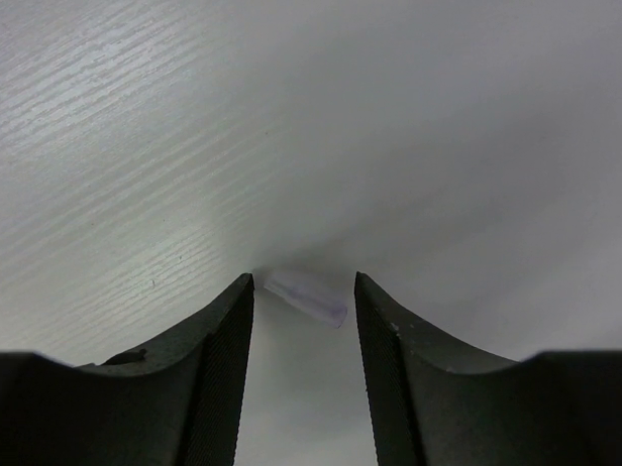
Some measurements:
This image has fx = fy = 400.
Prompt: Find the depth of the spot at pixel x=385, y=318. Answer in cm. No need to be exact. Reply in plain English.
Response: The spot at pixel x=385, y=318 lies at roughly 10 cm from the camera.

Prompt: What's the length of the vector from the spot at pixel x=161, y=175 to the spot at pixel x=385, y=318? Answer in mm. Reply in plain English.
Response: The straight-line distance between the spot at pixel x=161, y=175 and the spot at pixel x=385, y=318 is 91 mm.

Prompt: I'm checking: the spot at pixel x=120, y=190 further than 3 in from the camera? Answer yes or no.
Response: yes

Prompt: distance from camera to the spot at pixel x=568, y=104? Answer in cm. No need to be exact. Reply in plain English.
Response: Relative to the camera, the spot at pixel x=568, y=104 sits at a depth of 14 cm.

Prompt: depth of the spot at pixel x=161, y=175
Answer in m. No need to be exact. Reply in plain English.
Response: Seen from the camera, the spot at pixel x=161, y=175 lies at a depth of 0.14 m.

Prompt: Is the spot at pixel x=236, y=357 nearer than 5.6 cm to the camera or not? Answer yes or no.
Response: no

